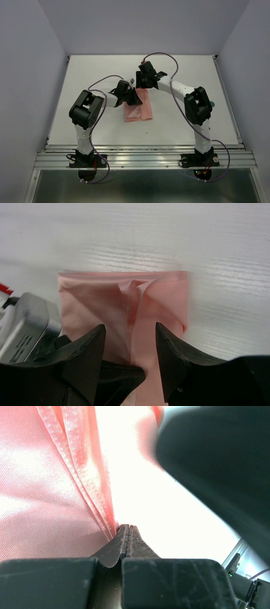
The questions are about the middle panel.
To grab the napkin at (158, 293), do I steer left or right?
Right.
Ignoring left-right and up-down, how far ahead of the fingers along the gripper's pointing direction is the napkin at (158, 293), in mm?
57 mm.
